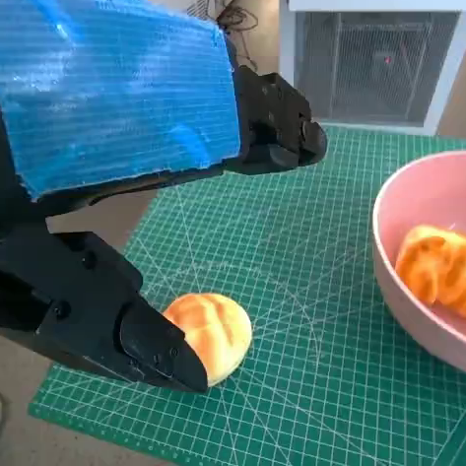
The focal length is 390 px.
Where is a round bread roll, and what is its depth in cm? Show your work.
Location: (215, 323)
Edges: (192, 293), (238, 366)
Span in pixels = √((238 - 192)² + (366 - 293)²) = 86 px
Actual span ≈ 6.6 cm
Distance from the camera = focal length · actual span / span in pixels = 390 · 6.6 / 86 = 29.9 cm
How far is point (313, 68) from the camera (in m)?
1.413
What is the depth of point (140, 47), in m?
0.063
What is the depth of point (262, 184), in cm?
45.4
